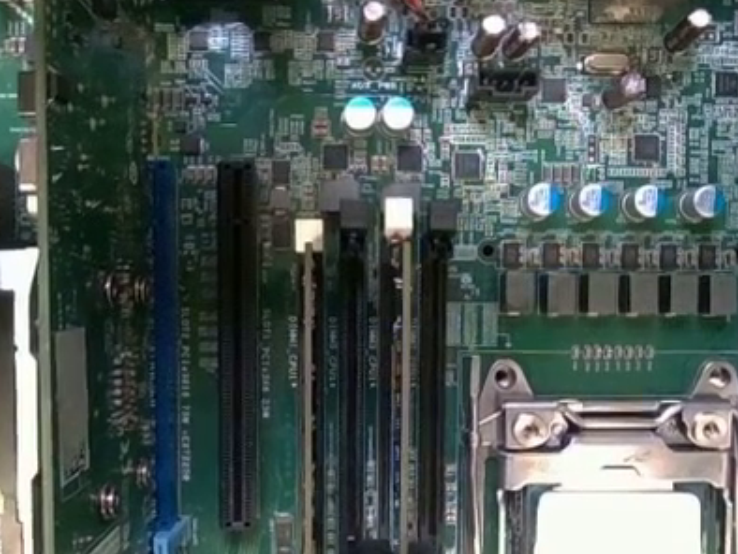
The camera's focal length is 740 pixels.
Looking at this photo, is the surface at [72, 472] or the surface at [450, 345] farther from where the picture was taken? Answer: the surface at [450, 345]
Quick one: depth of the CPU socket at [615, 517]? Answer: 7.2 inches
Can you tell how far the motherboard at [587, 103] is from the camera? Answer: 7.6 inches
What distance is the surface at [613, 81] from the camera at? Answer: 7.6 inches
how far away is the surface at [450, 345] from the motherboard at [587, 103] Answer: 2.8 inches
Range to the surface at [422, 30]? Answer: 6.8 inches
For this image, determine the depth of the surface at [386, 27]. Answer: 7.5 inches
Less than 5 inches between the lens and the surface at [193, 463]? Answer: no
